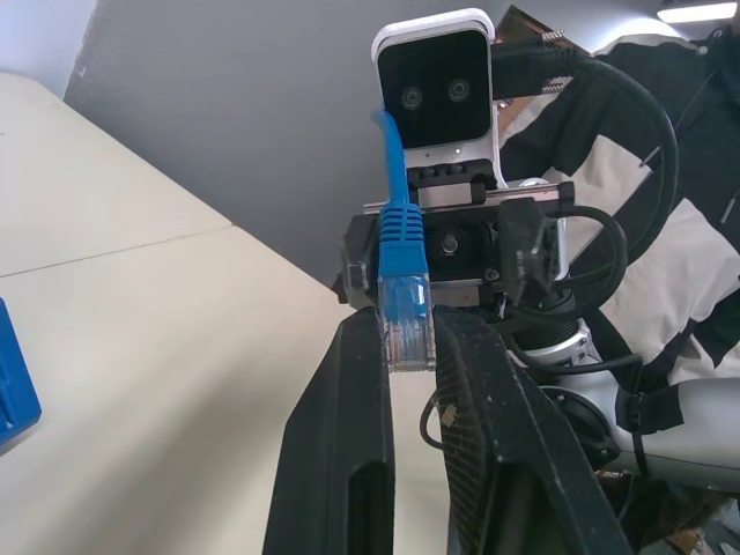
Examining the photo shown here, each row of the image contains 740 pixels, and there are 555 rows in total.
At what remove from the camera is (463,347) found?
3.15 inches

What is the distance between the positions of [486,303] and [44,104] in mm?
766

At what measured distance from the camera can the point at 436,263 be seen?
0.176 meters

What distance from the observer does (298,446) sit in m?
0.063

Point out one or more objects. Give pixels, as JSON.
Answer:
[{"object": "blue cable", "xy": [401, 272]}]

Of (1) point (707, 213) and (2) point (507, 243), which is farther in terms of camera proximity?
(1) point (707, 213)

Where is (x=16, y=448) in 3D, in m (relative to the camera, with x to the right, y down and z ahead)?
(-0.204, 0.098, 0.258)

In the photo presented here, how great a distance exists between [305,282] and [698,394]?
499 mm

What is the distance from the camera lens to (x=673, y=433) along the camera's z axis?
11.90 inches

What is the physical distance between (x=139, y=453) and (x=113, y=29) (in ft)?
2.494

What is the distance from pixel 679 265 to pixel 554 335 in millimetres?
559

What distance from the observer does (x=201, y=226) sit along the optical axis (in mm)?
646

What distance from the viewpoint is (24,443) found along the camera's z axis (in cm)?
26.2

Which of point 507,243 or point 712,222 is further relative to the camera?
point 712,222

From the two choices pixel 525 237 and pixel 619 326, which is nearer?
pixel 525 237

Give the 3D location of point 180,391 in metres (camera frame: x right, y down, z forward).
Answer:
(-0.154, 0.091, 0.367)

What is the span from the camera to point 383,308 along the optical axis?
0.332ft

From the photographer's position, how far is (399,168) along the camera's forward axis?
0.461 feet
